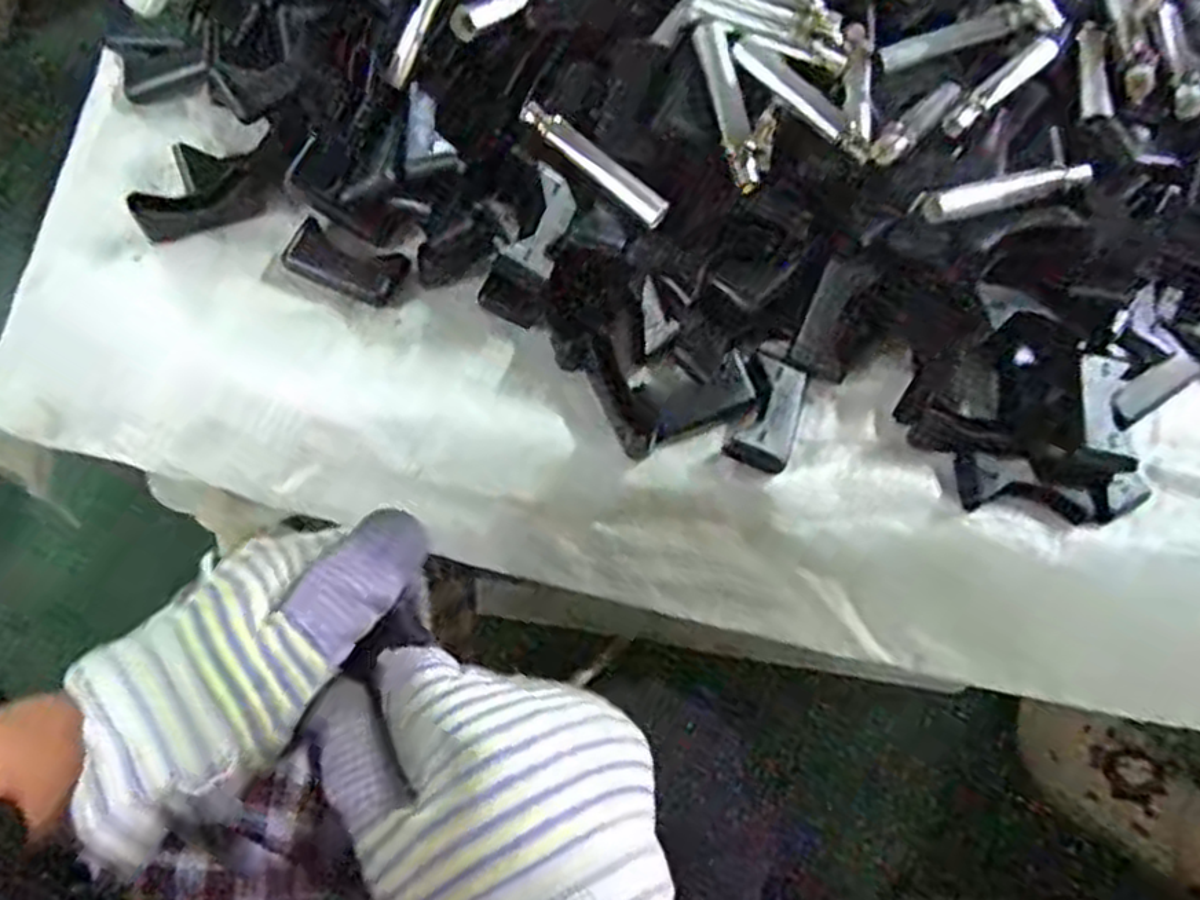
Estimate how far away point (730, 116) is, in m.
0.415
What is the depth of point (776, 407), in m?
0.418
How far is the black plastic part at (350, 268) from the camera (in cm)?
45.2
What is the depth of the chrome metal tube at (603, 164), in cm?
42.1
